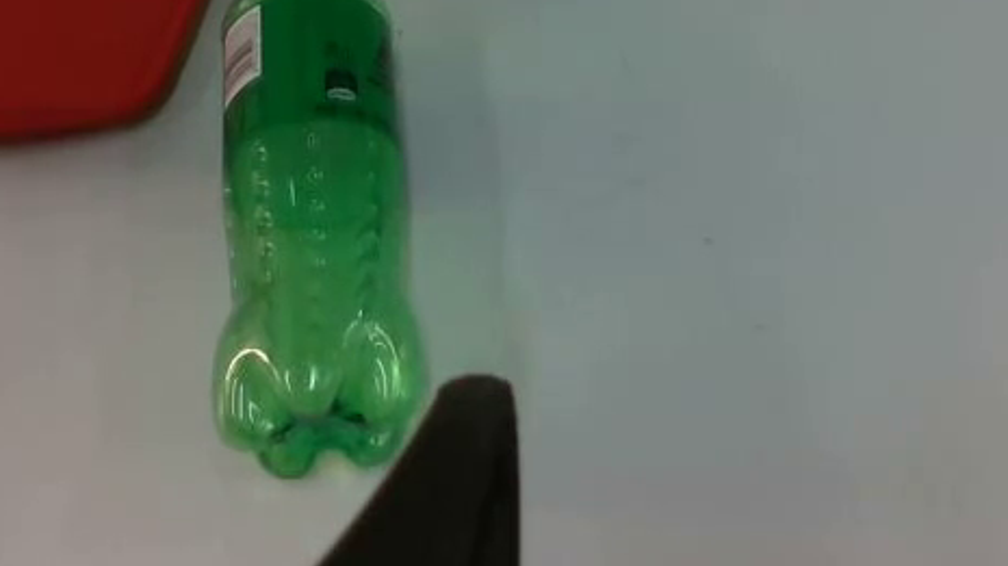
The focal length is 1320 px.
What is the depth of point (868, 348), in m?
0.43
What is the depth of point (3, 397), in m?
0.42
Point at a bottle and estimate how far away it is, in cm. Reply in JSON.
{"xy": [319, 354], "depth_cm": 38.2}
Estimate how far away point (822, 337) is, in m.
0.43
